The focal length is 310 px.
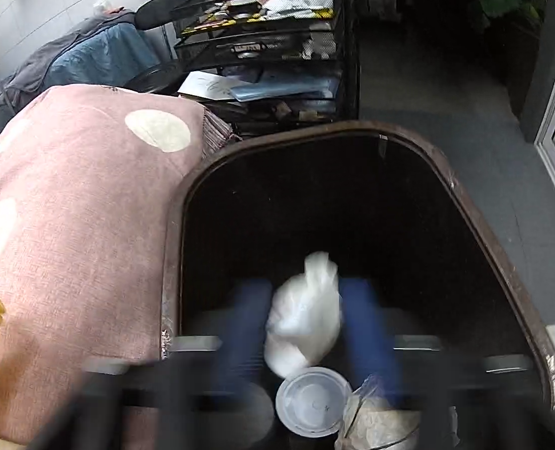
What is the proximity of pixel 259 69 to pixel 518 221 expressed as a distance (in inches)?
38.72

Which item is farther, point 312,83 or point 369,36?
point 369,36

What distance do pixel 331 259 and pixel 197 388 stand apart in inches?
12.67

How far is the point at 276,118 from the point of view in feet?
2.04

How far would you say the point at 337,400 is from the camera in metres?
0.32

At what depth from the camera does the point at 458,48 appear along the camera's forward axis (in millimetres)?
1883

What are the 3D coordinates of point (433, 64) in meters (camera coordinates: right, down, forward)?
(1.051, -1.097, 1.715)

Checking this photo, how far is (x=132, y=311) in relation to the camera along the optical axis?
0.522ft

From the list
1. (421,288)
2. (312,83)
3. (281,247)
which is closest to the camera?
(421,288)

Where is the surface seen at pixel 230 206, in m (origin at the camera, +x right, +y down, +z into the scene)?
(-0.041, -0.016, 0.271)

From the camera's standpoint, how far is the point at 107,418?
0.194 feet

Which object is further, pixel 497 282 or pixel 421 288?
pixel 421 288

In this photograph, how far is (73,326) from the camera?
126 millimetres

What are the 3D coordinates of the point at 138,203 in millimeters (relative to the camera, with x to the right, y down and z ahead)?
(-99, -14, 204)

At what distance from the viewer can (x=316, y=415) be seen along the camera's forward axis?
315mm

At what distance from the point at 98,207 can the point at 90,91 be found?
212 mm

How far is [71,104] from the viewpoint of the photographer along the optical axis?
25.3 cm

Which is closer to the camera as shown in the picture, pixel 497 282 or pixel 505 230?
pixel 497 282

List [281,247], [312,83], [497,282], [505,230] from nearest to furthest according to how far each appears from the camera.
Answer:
[497,282] → [281,247] → [312,83] → [505,230]

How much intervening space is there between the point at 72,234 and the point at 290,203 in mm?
199

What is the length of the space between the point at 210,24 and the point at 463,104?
4.750ft

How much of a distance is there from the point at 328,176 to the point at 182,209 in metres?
0.14

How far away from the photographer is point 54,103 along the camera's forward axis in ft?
0.86
